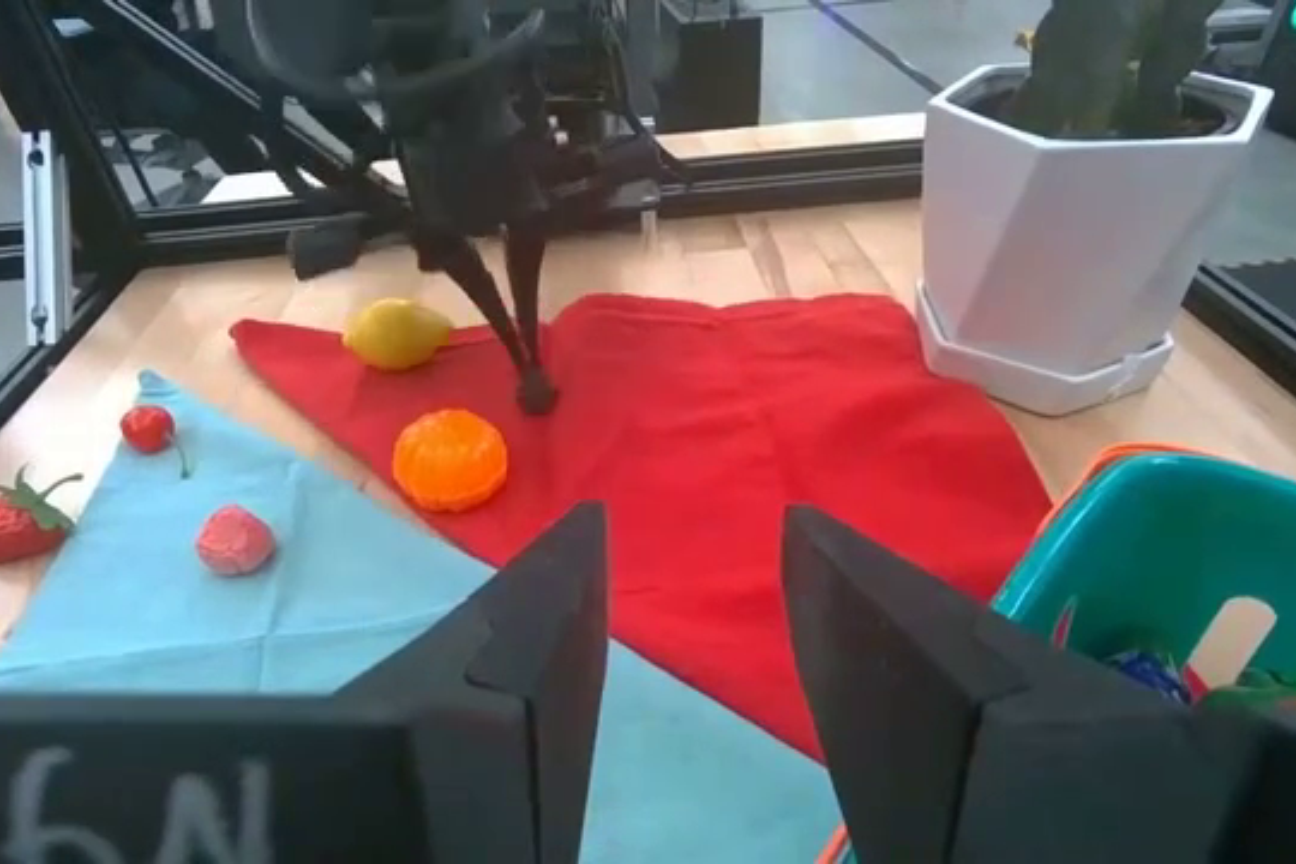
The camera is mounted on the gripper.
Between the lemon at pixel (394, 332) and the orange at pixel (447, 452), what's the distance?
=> 12 centimetres
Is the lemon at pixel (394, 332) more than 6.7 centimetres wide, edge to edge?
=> No
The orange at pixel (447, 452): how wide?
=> 5 centimetres
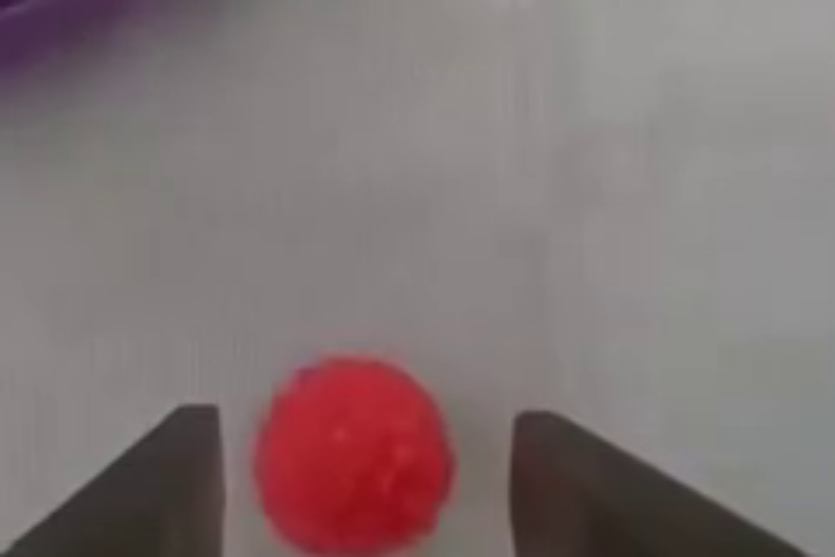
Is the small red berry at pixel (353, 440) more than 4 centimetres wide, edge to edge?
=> No
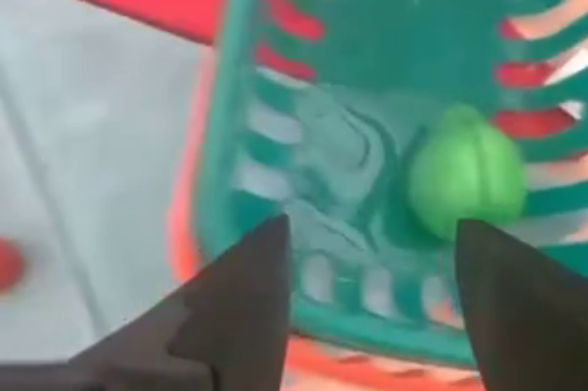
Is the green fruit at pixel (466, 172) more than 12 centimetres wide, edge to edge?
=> No
